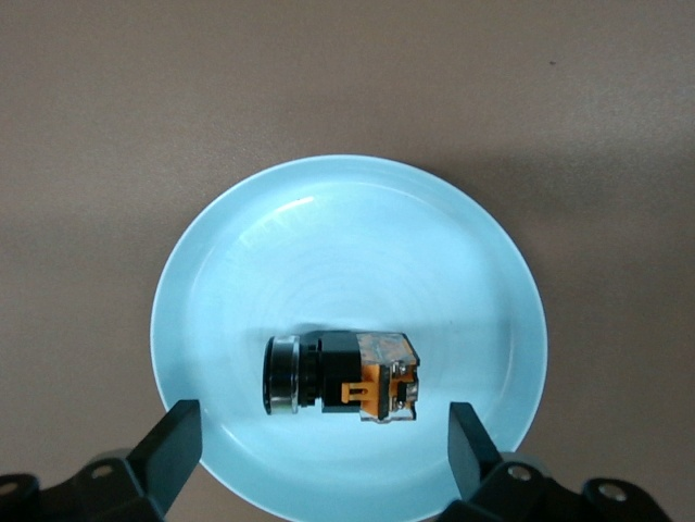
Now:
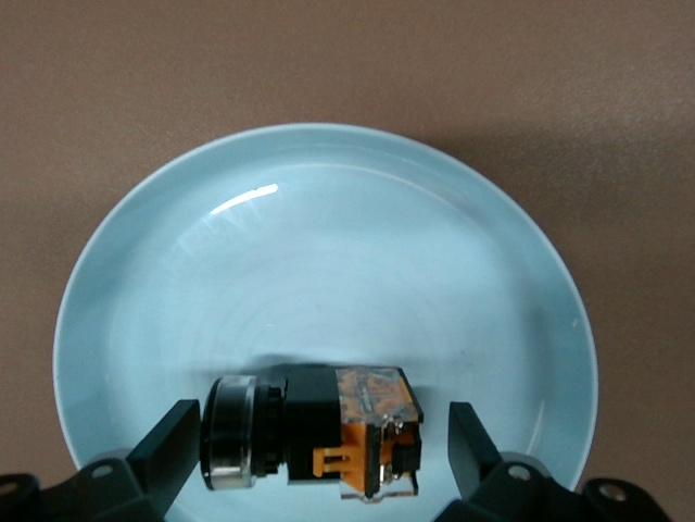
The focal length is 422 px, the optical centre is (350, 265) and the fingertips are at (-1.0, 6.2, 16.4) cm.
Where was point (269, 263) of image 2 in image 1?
[307, 254]
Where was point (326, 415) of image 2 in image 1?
[351, 360]
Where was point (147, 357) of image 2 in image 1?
[213, 325]
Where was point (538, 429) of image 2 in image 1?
[506, 381]
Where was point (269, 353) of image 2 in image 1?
[306, 322]
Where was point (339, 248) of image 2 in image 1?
[359, 243]
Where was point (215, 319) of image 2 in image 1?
[266, 296]
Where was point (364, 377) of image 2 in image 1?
[377, 339]
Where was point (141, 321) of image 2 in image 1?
[210, 298]
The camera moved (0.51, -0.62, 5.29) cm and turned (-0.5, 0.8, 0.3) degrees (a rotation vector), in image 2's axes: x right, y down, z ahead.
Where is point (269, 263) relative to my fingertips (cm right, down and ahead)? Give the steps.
Same point in image 1: (307, 254)
Lens distortion: small
With the camera's turn undone = (307, 254) rotated by (0.5, -0.8, -0.3) degrees = (301, 251)
Parallax in x = 301 - 269 = 32 px
Pixels from centre = 301 - 350 = -49 px
Depth = (focal length * move right - pixels from centre * move ahead) / parallax = (422 * 0.51 - (-49) * 5.29) / 32 = (215.22 - (-259.21)) / 32 = 474.43 / 32 = 14.8 cm
Right of the camera = (x - centre x) * depth / focal length = (269 - 350) * 14.8 / 422 = -2.8 cm
Down from the camera = (y - centre y) * depth / focal length = (263 - 265) * 14.8 / 422 = -0.1 cm
Offset = (right, down, depth) - fingertips = (-2.8, -0.1, 14.8) - (-1.0, 6.2, 16.4) = (-1.8, -6.3, -1.6) cm
Between the fingers? no
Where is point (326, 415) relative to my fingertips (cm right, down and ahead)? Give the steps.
Same point in image 1: (351, 360)
Lens distortion: small
With the camera's turn undone = (351, 360) rotated by (0.5, -0.8, -0.3) degrees = (346, 356)
Parallax in y = 356 - 415 = -59 px
Pixels from centre = 356 - 265 = 91 px
Depth = (focal length * move down - pixels from centre * move ahead) / parallax = (422 * (-0.62) - 91 * 5.29) / (-59) = (-261.64 - 481.39) / (-59) = -743.03 / (-59) = 12.6 cm
Right of the camera = (x - centre x) * depth / focal length = (326 - 350) * 12.6 / 422 = -0.7 cm
Down from the camera = (y - centre y) * depth / focal length = (415 - 265) * 12.6 / 422 = 4.5 cm
Offset = (right, down, depth) - fingertips = (-0.7, 4.5, 12.6) - (-1.0, 6.2, 16.4) = (0.3, -1.7, -3.8) cm
Between the fingers? no
